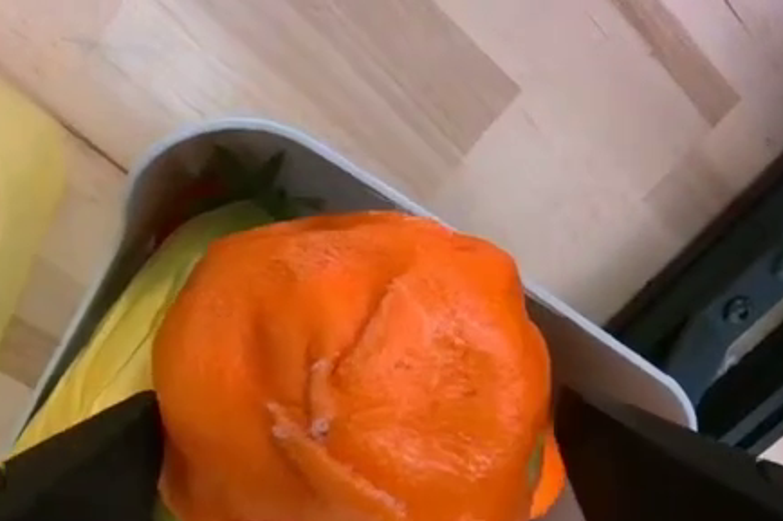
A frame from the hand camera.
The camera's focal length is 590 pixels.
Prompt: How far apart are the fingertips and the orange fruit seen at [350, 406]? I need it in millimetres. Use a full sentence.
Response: The gap from the gripper tips to the orange fruit seen at [350, 406] is around 26mm.

